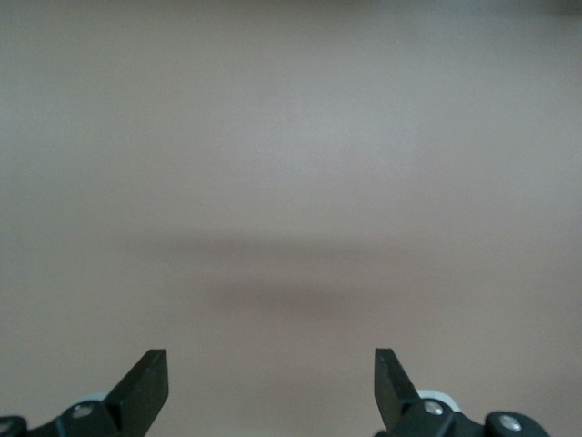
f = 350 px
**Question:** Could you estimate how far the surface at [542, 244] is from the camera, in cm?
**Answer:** 54.8 centimeters.

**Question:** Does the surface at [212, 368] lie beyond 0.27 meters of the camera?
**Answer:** Yes.

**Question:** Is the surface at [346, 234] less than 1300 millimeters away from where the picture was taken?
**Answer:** Yes.

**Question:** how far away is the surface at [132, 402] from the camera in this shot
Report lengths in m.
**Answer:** 0.119 meters.

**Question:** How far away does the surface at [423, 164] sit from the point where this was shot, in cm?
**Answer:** 53.6 centimeters.

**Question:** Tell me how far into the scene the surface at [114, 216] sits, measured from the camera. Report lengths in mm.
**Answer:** 550 millimeters.

